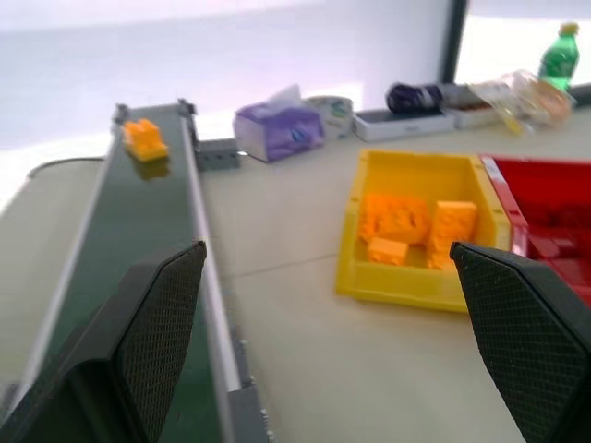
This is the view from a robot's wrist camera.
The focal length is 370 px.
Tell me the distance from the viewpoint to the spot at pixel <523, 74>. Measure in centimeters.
71.8 centimeters.

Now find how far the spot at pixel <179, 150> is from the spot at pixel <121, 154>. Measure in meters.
Roughly 0.065 meters.

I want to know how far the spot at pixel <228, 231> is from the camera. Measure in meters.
0.398 meters, roughly.

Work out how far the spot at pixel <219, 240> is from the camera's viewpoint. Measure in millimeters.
The depth is 383 millimeters.

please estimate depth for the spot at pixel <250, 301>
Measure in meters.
It's roughly 0.301 meters from the lens.

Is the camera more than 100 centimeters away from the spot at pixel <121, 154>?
Nope.

